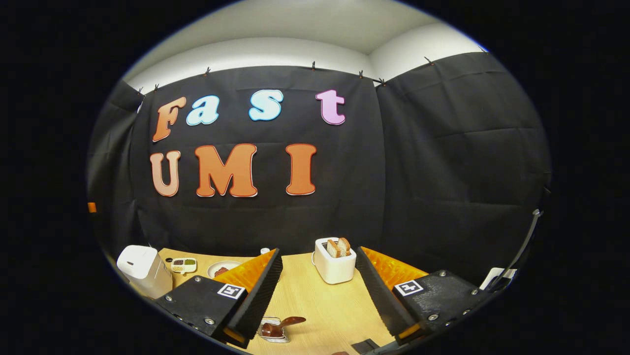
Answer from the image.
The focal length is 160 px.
Question: Distance of the white toaster near <335, 261> from camera < 70 cm?
Answer: yes

Question: Distance of point <344, 289> from camera < 18 cm?
Answer: no

Question: Distance of point <228, 239> from camera < 60 cm?
Answer: no

Question: Distance of point <237, 154> from camera < 150 cm?
Answer: yes

Question: Distance of point <280, 166> from camera < 42 cm?
Answer: no

